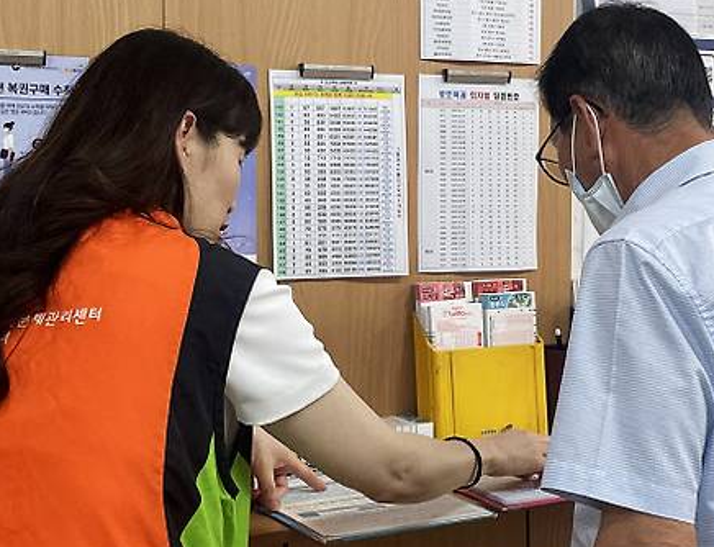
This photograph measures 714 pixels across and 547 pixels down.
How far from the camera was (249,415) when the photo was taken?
48.0 inches

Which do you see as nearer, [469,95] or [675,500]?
[675,500]

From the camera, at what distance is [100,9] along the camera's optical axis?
6.37ft

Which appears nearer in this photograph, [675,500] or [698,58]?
[675,500]

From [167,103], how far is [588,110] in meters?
0.51

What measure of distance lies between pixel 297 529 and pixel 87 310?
60cm

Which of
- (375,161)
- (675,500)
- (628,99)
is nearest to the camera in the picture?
(675,500)

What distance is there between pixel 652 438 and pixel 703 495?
105mm

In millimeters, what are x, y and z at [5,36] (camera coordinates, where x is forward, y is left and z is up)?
(1890, 575, 387)

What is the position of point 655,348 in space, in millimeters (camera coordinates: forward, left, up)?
(1130, -300, -75)

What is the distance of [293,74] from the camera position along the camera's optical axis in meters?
2.10

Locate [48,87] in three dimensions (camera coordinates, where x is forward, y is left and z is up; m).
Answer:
(1.92, 0.51, 0.31)

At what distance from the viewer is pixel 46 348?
3.74ft

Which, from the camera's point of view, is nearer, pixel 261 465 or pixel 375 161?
pixel 261 465

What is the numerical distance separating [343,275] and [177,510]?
3.38 feet

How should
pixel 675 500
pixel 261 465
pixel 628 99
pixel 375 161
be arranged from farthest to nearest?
pixel 375 161 → pixel 261 465 → pixel 628 99 → pixel 675 500

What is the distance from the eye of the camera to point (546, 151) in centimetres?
227

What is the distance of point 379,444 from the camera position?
1337 millimetres

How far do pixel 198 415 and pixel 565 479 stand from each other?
381 millimetres

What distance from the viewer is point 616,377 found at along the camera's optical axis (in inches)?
45.1

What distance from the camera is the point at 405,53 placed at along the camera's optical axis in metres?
2.18

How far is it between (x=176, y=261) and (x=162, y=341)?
87 millimetres

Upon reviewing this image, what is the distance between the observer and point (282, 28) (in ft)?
6.84
